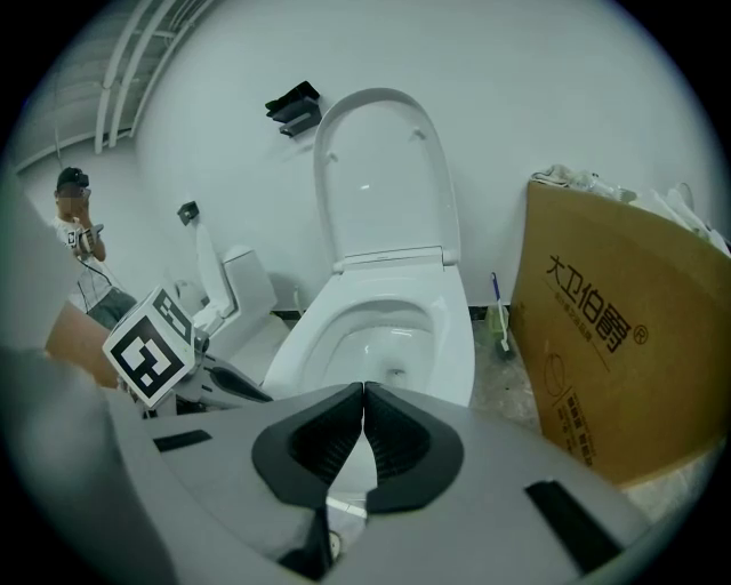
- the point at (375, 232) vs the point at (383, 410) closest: point at (383, 410)
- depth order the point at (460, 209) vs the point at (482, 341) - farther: point at (482, 341)
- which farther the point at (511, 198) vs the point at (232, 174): point at (232, 174)
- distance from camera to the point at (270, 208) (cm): 76.8
